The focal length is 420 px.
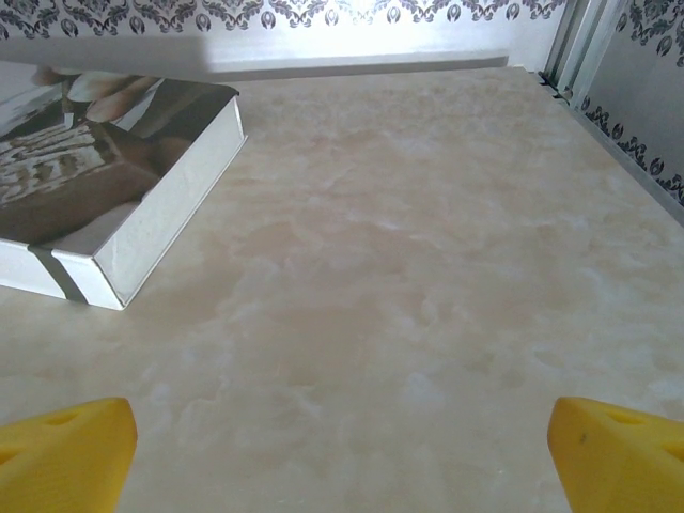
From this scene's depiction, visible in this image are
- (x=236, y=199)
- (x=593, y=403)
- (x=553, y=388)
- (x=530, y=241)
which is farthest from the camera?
(x=236, y=199)

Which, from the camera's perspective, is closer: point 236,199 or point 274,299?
point 274,299

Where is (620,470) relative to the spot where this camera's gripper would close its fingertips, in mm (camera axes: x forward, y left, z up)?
(-21, -48, -1)

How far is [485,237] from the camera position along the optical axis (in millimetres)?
252

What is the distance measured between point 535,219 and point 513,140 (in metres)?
0.096

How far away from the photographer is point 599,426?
7.8cm

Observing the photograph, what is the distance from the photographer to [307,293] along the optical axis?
22.3 cm

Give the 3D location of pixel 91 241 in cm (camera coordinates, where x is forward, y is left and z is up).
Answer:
(19.2, 11.6, 0.9)

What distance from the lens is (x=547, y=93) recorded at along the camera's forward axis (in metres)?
0.386

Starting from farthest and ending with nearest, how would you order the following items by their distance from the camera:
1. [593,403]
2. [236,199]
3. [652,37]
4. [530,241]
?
[652,37], [236,199], [530,241], [593,403]

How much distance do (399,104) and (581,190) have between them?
16.8 cm

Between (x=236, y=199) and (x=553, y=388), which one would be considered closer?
(x=553, y=388)

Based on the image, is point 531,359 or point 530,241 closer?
point 531,359

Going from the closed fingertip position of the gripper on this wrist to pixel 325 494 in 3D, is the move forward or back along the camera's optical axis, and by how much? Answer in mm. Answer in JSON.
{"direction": "forward", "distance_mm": 63}

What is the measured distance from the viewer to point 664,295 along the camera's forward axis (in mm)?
222

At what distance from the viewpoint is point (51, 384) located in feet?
0.612

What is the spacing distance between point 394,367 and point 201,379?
88 millimetres

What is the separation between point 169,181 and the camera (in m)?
0.232

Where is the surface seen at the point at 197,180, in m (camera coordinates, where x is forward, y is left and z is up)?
(0.262, 0.091, 0.051)

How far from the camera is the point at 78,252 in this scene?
0.188 m

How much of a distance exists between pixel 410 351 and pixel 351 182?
0.135 m

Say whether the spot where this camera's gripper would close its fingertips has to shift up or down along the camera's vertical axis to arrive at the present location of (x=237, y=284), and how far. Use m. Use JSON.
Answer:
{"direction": "up", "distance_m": 0.023}

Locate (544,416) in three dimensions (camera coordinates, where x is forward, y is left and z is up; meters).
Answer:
(0.177, -0.086, -0.066)

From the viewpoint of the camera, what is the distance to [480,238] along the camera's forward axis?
0.252 metres

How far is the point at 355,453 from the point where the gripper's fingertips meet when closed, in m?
0.085

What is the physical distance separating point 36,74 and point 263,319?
271 millimetres

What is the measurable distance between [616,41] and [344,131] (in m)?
0.285
